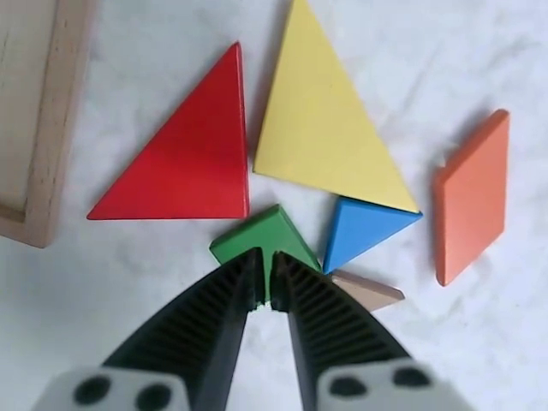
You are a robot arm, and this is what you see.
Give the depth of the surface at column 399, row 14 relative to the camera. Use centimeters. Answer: 14.1
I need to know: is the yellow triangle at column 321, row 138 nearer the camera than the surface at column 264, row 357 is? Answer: yes
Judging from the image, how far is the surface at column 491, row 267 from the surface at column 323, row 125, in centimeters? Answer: 10.1
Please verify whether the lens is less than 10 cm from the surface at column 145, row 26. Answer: no
